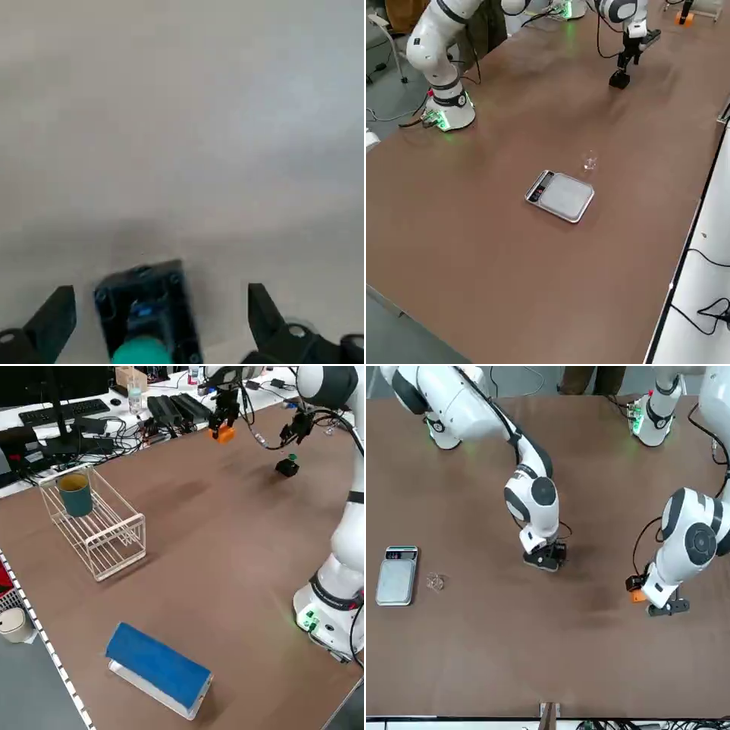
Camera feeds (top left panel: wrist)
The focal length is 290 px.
**Give me the range from the camera to the green button seen at (140,349).
Options: 11.0 cm | 19.2 cm**
19.2 cm

**I need to line up with the green button seen at (140,349). How far sideways?**
left 1.8 cm

